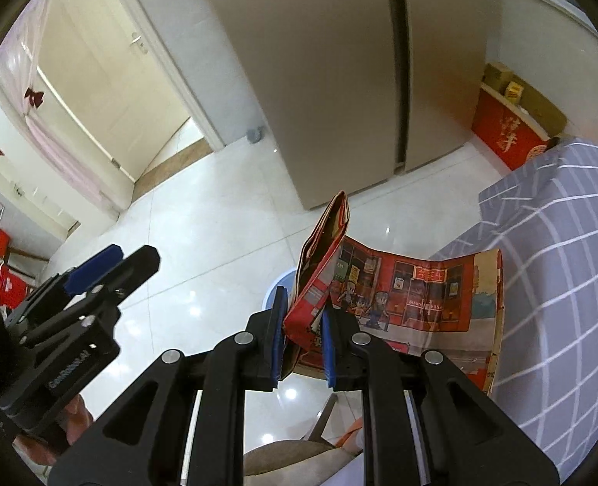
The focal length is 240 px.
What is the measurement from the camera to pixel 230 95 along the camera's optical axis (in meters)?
1.105

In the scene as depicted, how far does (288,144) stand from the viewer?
66.4 cm

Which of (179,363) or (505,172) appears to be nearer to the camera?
(179,363)

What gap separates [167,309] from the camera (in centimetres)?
94.8

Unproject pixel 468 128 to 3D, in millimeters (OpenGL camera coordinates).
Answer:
(802, 537, -818)

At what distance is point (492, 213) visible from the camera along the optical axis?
261 millimetres

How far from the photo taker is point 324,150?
73.0cm

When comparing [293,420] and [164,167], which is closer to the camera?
[293,420]

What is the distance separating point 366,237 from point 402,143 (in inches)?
15.94

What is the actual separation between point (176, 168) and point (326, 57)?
4.323 ft

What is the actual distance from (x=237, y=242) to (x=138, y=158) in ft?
4.156

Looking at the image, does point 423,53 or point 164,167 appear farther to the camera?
point 164,167

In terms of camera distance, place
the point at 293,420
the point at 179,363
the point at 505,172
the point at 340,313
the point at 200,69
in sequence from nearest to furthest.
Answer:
the point at 179,363 → the point at 340,313 → the point at 293,420 → the point at 505,172 → the point at 200,69

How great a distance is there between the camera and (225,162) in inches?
50.95

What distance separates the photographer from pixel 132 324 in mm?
956

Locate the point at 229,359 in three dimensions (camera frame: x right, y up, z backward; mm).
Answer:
(-23, -38, -68)

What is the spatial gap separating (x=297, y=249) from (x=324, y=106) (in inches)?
21.21

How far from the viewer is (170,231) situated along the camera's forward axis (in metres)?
1.160

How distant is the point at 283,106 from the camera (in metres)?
0.555

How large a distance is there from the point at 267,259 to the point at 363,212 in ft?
1.399

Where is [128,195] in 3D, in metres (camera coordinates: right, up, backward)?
(-1.281, 0.338, -1.424)

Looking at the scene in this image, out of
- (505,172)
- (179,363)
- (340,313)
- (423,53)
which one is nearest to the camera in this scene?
(179,363)

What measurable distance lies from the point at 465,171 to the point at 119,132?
2.201 m
